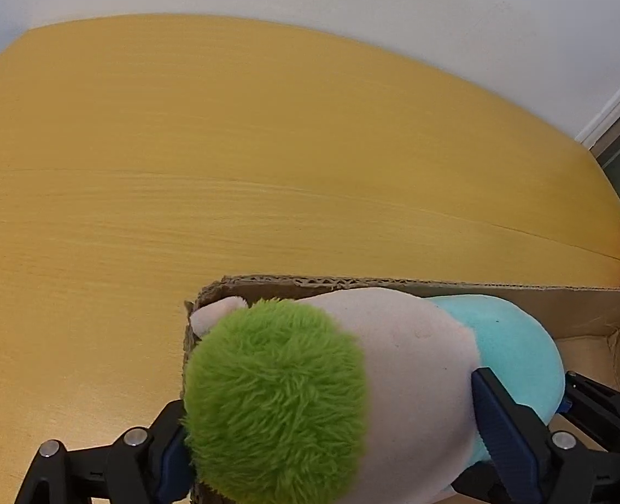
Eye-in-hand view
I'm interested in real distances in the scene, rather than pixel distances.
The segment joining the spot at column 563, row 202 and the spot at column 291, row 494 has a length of 57 cm.
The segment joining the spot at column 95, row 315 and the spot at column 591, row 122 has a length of 107 cm.
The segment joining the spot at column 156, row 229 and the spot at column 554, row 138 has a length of 79 cm.
